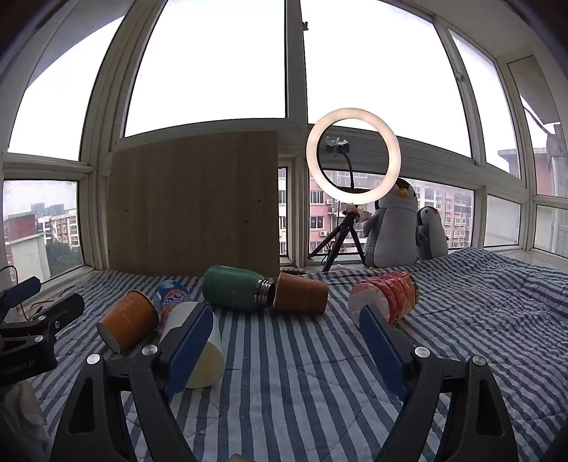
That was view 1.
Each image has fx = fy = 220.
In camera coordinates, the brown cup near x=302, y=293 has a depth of 35.3 cm.
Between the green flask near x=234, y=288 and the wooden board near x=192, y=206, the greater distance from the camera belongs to the wooden board.
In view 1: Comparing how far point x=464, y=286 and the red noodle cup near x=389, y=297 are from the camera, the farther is point x=464, y=286.
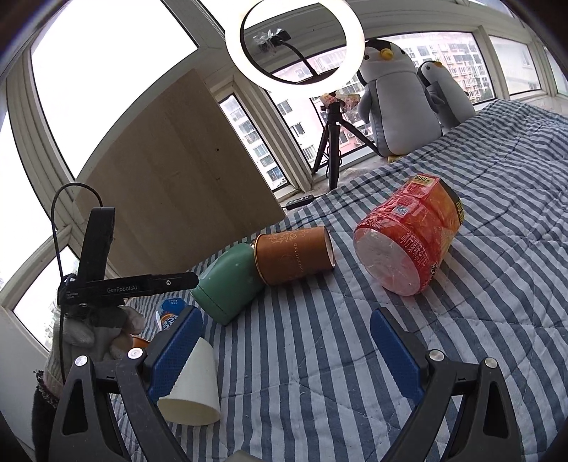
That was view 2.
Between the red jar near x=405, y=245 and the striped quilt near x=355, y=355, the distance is 10.6 cm.
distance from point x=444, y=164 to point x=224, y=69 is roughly 49.1 cm
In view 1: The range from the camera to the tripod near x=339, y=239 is 58.9 cm.
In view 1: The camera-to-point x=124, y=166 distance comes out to 52.6 cm.
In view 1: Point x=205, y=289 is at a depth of 37.7 cm.
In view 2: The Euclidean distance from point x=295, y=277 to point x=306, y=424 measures 17.2 cm.
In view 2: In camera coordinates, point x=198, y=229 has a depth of 49.5 cm.
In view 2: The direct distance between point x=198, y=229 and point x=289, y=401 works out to 43.3 cm.
